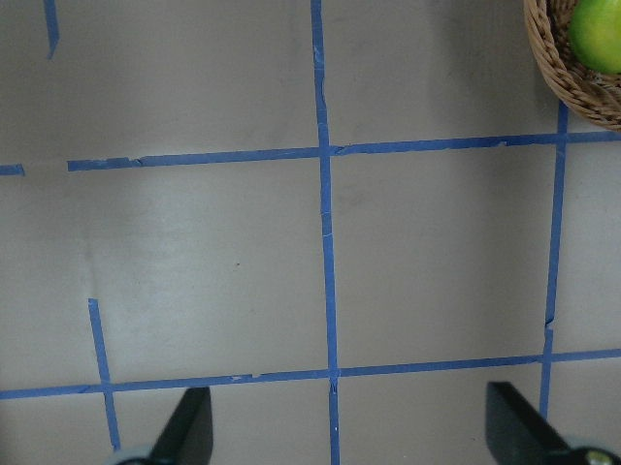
<question>what's the in-plane offset to the green apple at column 596, row 19 from the tool tip's line
[cm] Return JSON. Use signs: + is right and down.</question>
<answer>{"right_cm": 21.3, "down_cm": -20.4}</answer>
<question>The green apple at column 596, row 19 — how far ahead of the fingertips along the approach axis, in cm? Return JSON.</question>
<answer>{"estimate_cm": 22.0}</answer>
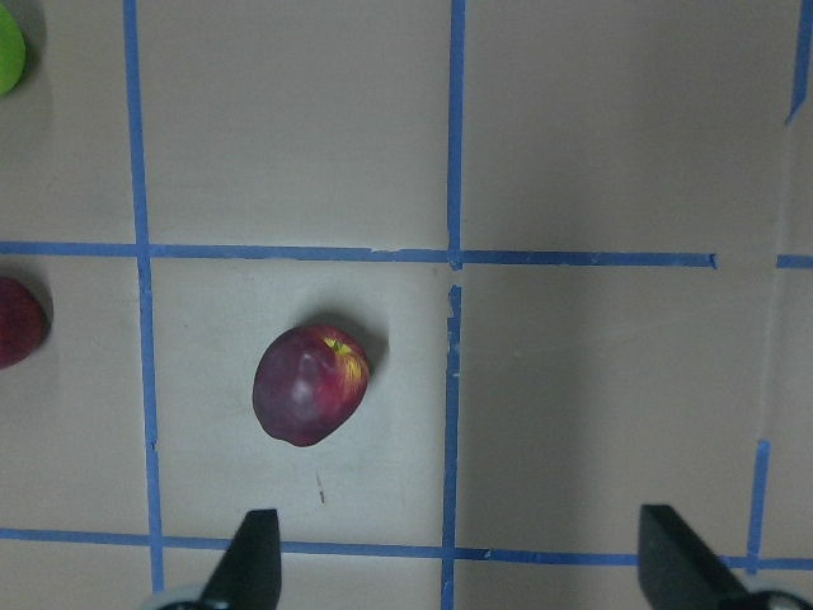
<question>what's the in-plane offset to the dark red apple at column 23, row 327 from the tool tip's line
[cm] Return JSON. Count right and down as positive.</question>
<answer>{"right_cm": -30.2, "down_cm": -1.1}</answer>
<question>The dark red apple at column 23, row 327 — how far ahead of the fingertips along the approach axis, in cm? Return JSON.</question>
<answer>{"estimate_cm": 27.8}</answer>
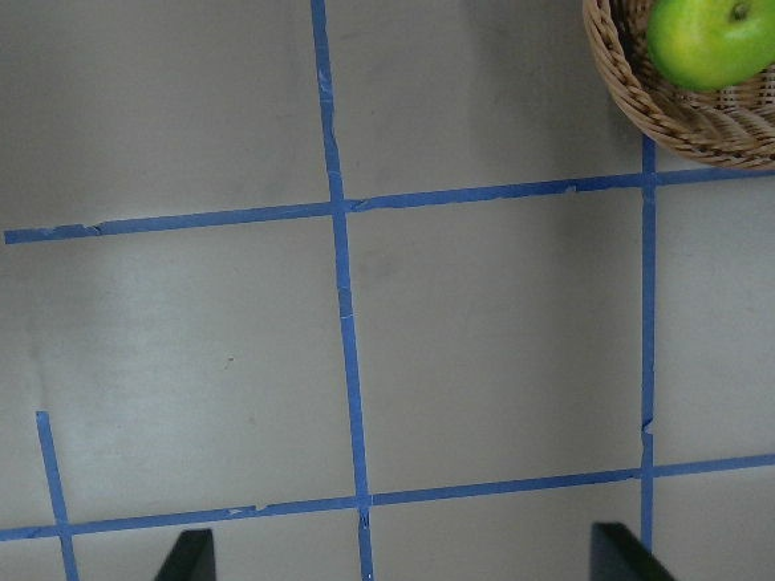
<question>what's the in-plane offset to the green apple at column 709, row 45 from the tool tip's line
[cm] Return JSON. Use signs: + is right and down.</question>
<answer>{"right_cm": 20.4, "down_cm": -19.9}</answer>
<question>The green apple at column 709, row 45 — how far ahead of the fingertips along the approach axis, in cm? Return JSON.</question>
<answer>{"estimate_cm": 23.7}</answer>
